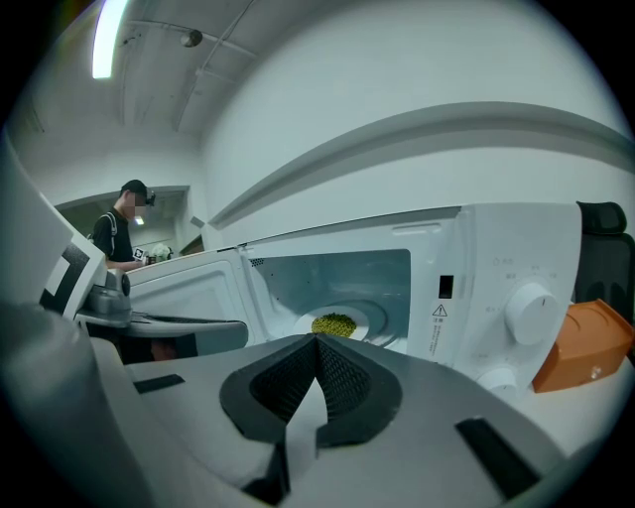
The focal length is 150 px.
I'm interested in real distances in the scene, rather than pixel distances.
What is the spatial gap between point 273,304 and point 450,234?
359mm

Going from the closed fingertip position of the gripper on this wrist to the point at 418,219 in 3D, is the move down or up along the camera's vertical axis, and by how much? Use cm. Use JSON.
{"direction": "up", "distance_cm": 8.5}

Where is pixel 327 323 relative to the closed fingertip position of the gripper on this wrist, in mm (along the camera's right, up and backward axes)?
(28, -88, -195)

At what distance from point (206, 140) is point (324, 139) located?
2.171 m

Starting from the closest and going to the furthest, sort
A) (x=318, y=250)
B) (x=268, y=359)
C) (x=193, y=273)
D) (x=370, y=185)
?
(x=268, y=359), (x=318, y=250), (x=193, y=273), (x=370, y=185)

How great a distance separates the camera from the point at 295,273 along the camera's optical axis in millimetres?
428

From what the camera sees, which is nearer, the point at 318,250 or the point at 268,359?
the point at 268,359

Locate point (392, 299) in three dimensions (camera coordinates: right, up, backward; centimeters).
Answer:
(19.9, -11.2, -36.9)

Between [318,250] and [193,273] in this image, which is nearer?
[318,250]

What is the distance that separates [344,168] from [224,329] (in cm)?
96.7

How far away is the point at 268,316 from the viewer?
321 mm

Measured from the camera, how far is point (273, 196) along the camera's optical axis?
122.2cm

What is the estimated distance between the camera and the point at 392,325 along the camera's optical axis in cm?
27.1

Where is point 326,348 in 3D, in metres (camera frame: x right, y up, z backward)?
(0.005, -0.056, -0.084)

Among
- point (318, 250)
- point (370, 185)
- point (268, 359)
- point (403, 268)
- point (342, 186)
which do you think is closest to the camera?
point (268, 359)

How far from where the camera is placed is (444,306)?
0.364ft

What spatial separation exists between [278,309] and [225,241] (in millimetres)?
2065

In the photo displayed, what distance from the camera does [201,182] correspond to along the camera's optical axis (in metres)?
1.864

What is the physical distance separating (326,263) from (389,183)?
585 mm

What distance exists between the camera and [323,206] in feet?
3.181

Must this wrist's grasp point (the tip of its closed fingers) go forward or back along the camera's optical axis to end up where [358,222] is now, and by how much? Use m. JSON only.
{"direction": "forward", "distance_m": 0.037}

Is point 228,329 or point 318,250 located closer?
point 228,329

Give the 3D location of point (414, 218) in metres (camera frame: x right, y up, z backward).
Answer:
(0.082, 0.033, -0.113)

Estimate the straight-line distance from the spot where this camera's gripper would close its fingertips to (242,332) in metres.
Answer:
0.074

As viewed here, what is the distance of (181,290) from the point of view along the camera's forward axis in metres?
0.204

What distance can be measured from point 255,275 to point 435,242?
12.00 inches

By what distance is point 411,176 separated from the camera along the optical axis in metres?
0.642
